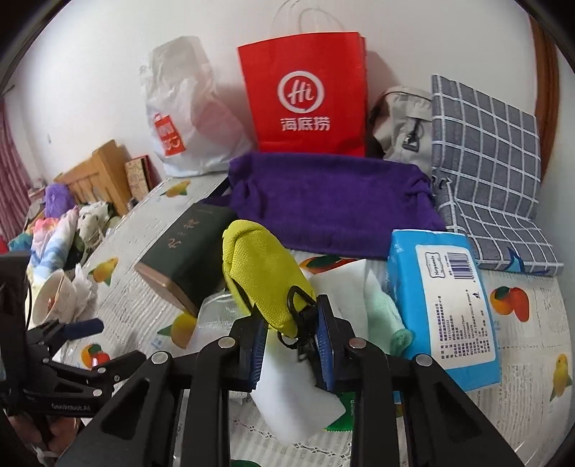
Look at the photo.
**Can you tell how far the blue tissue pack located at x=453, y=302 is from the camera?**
Estimated at 13.9 cm.

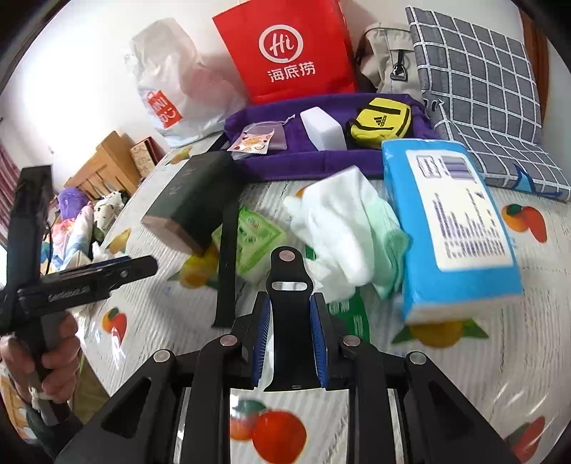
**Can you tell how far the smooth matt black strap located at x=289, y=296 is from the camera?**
Estimated at 11.6 cm.

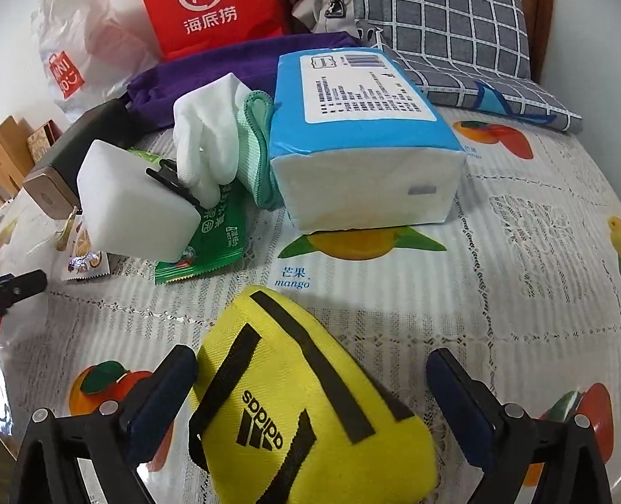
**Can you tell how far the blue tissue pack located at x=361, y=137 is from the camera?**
Estimated at 11.0 cm.

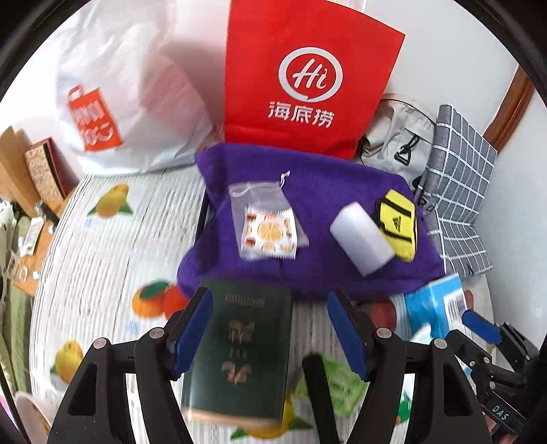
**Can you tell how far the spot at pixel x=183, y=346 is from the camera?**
Estimated at 7.1 cm.

